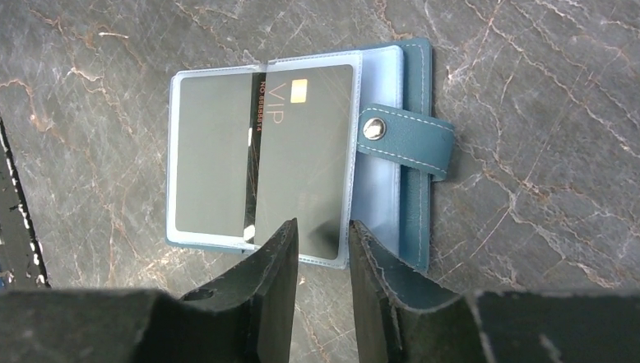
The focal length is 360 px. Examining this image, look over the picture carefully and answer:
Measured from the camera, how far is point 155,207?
23.4 centimetres

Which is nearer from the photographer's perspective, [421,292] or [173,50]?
[421,292]

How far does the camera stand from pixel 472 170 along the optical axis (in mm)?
149

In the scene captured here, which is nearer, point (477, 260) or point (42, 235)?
point (477, 260)

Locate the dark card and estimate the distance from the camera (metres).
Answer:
(304, 145), 0.165 metres

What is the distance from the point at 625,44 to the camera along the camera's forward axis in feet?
0.416

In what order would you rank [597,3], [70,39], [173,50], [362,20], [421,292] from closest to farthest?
1. [421,292]
2. [597,3]
3. [362,20]
4. [173,50]
5. [70,39]

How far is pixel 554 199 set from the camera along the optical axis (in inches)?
5.33

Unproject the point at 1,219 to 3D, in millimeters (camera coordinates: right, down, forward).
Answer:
(-286, 34, 322)

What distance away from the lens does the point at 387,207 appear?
0.505 ft

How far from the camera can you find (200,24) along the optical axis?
8.65 inches

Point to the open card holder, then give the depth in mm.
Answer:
[415, 218], 153 mm

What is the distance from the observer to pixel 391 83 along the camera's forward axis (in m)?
0.154

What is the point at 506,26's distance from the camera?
0.144 meters

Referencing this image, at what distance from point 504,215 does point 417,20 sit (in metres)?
0.094

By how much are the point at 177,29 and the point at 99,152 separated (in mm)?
109

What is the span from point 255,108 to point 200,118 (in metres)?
0.036

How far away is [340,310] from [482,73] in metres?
0.126

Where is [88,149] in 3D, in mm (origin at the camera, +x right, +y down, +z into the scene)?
(-173, -24, 268)
